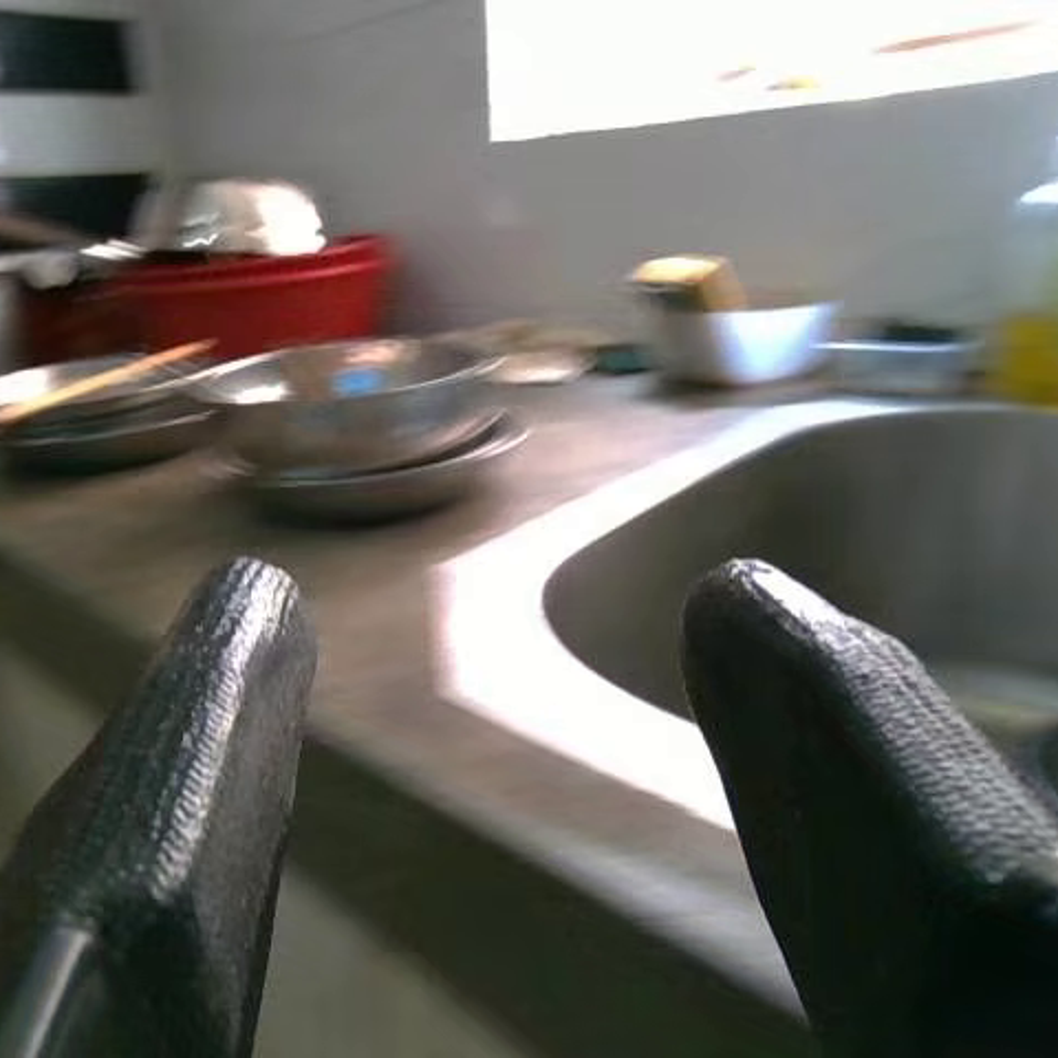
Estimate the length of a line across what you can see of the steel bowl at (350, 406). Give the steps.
True span ≈ 12.4 cm
Endpoints: (223, 421), (488, 391)
Span in pixels = √((488 − 223)² + (421 − 391)²) = 267 px
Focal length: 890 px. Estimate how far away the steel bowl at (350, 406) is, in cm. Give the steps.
Distance = focal length × true span / span in pixels = 890 × 12.4 / 267 = 41.3 cm
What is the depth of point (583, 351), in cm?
78.3
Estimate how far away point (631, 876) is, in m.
0.197
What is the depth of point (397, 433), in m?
0.397
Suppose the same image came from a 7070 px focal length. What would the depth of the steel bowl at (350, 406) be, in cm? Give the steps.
Distance = focal length × true span / span in pixels = 7070 × 12.4 / 267 = 328.3 cm
